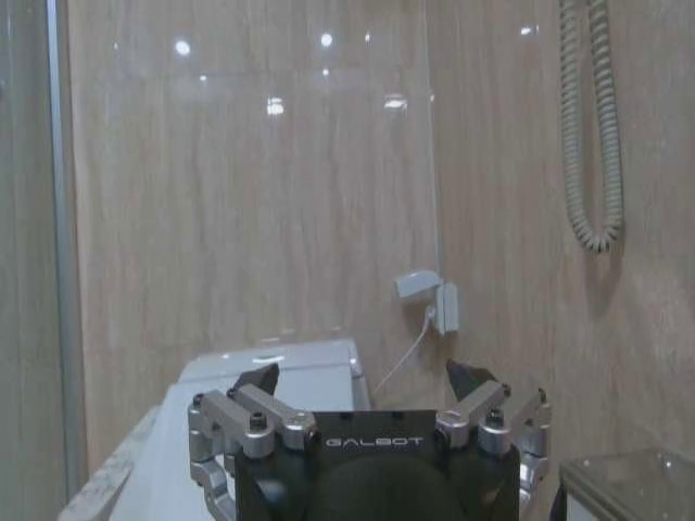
I need the depth offset of point x=85, y=315 relative to the lid at pixel x=315, y=380, please. -> 30.9 cm
Which sits further from the lens, point x=88, y=33 or point x=634, y=50? -> point x=88, y=33
dist point x=556, y=274 to the lid at pixel x=315, y=380? -> 42.5 cm
What's the camera depth reading for point x=578, y=300? -> 46.6 cm
point x=315, y=394 further than 150 cm from cam -> no
Could you estimate how far point x=496, y=304 is from the camera? -> 72.1 cm
